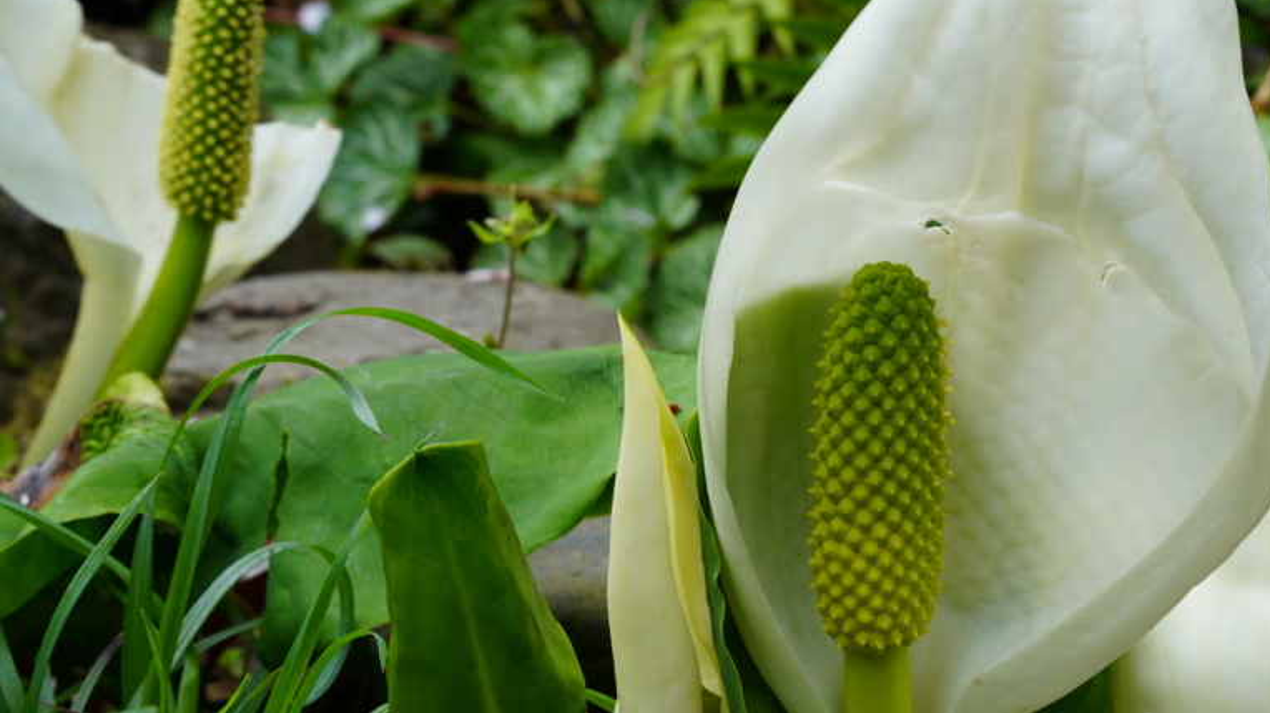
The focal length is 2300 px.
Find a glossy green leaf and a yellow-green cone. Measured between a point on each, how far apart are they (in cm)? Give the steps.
Glossy green leaf: pixel (496, 698), depth ≈ 30.5 cm
Yellow-green cone: pixel (878, 464), depth ≈ 29.7 cm
Difference across the image ≈ 5.9 cm
Depth difference = 30.5 − 29.7 = 0.8 cm
Total distance = √(difference across the image² + depth difference²) = √(5.9² + 0.8²) = 6.0 cm
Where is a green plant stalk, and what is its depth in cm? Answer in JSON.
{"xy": [165, 303], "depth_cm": 46.9}
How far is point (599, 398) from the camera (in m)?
0.39
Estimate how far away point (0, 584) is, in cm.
33.6
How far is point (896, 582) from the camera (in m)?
0.30
